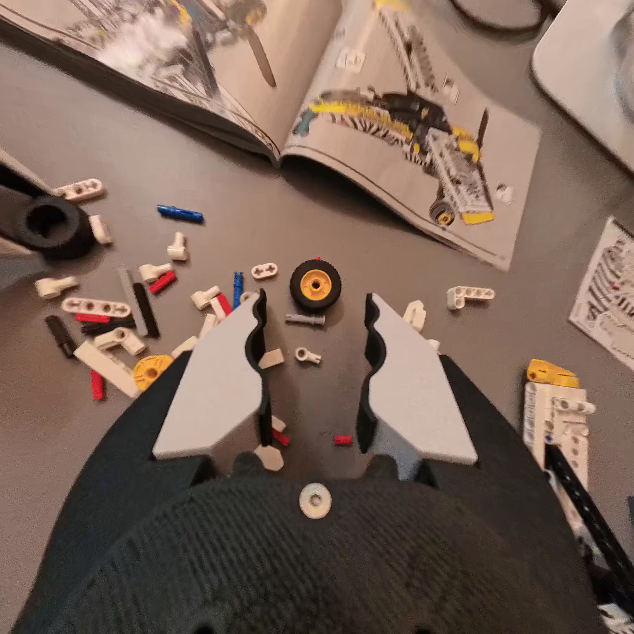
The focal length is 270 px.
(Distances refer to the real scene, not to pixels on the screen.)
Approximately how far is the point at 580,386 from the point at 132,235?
1.057 feet

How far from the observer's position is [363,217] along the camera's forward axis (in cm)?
18.1

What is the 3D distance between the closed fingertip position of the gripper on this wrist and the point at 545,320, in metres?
0.18

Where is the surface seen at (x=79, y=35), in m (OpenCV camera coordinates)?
(-0.127, -0.151, 0.142)

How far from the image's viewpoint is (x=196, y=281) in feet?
0.51

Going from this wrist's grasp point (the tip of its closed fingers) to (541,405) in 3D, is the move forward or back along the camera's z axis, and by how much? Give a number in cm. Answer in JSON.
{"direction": "forward", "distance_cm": 2.3}

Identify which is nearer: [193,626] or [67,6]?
[193,626]

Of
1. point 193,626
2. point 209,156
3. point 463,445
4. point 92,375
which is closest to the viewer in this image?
point 193,626

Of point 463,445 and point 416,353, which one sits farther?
point 416,353

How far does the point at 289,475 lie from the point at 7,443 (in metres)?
0.14

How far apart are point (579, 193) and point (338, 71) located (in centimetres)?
21.7

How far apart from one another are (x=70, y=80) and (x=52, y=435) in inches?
7.76

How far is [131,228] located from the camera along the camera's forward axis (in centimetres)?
15.2

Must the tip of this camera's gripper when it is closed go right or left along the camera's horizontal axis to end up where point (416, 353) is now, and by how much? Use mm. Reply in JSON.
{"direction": "right", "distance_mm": 34}

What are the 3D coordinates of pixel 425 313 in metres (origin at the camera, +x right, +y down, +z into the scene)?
(0.075, -0.002, 0.182)

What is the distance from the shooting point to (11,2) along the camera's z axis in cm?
14.0

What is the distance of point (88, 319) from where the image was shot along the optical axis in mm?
139

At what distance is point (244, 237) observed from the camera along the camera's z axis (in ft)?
0.54

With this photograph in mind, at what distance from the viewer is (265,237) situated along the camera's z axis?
0.546 feet

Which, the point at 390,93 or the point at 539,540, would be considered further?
the point at 390,93

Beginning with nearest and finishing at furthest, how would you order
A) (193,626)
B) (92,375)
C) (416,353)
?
(193,626)
(416,353)
(92,375)

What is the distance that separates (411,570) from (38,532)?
187mm

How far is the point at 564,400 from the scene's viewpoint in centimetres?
17.6

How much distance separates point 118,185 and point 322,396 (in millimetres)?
171

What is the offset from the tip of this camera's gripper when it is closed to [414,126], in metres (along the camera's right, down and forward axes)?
(0.065, -0.113, 0.026)

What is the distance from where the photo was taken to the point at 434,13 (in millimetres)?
209

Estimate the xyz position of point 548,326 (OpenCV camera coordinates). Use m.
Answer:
(0.174, 0.007, 0.200)
